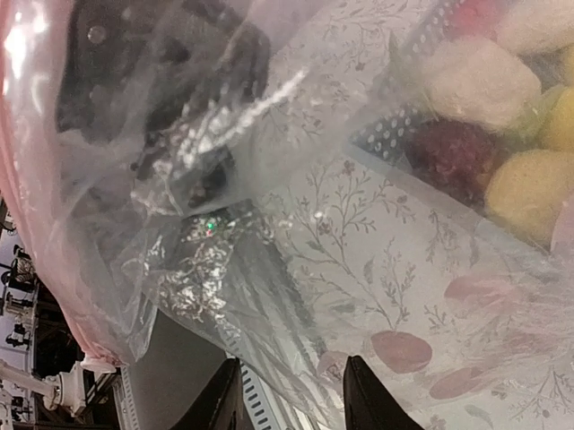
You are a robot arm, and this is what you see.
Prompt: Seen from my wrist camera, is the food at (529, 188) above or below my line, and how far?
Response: The food at (529, 188) is 1.3 in up.

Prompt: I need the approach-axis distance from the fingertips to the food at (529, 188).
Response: Roughly 3.6 in ahead of the tips.

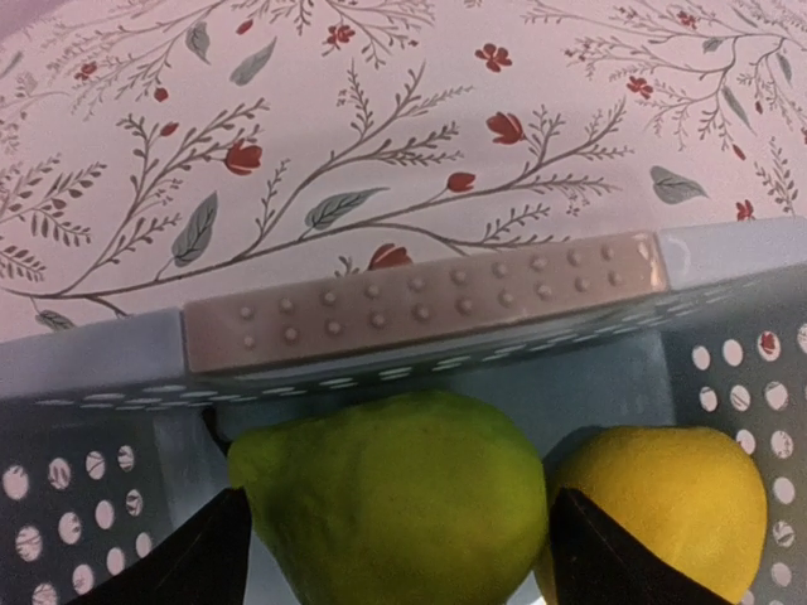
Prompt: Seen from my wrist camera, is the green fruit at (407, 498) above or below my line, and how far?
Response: The green fruit at (407, 498) is 0.8 in up.

